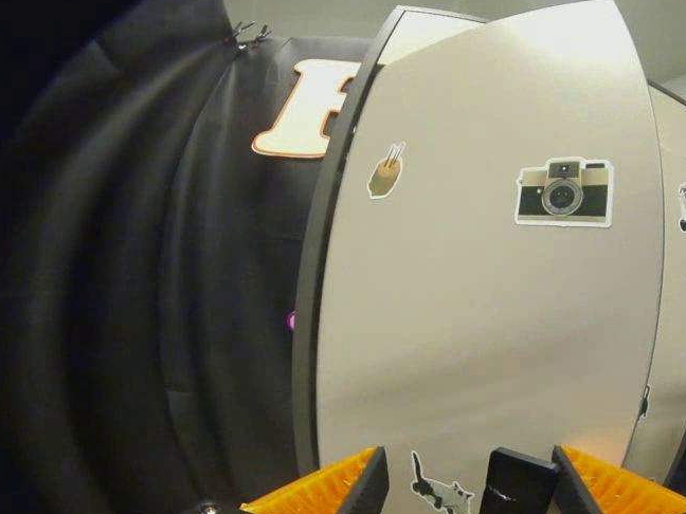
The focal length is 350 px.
Say the depth of the spot at pixel <481, 439>.
A. 9 cm B. 13 cm
Answer: B
Which is further into the scene, the spot at pixel <227, 140> or the spot at pixel <488, 349>?
A. the spot at pixel <488, 349> B. the spot at pixel <227, 140>
Answer: B
What's the distance from my viewpoint to the spot at pixel <468, 513>?
A. 45 cm B. 29 cm C. 19 cm D. 12 cm
Answer: D
i need the depth for the spot at pixel <463, 252>
A. 27 cm B. 15 cm
Answer: B
Calculate the distance from the spot at pixel <553, 510> to the spot at pixel <519, 315>.
A. 15 cm B. 10 cm
Answer: B
I'd like to know the distance between the spot at pixel <481, 439> and the spot at pixel <463, 252>.
A. 10 cm B. 6 cm
Answer: A
Camera-to-spot at pixel <519, 315> range?
A. 12 cm B. 27 cm C. 6 cm
Answer: A
